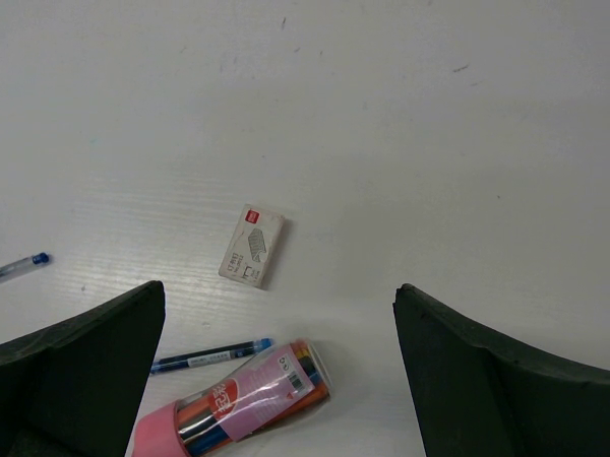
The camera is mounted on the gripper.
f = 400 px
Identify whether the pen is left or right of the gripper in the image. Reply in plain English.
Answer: For the pen, it's left.
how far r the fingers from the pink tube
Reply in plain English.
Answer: 12.1 centimetres in a straight line.
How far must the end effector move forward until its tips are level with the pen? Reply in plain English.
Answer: About 3.2 centimetres along the axis.
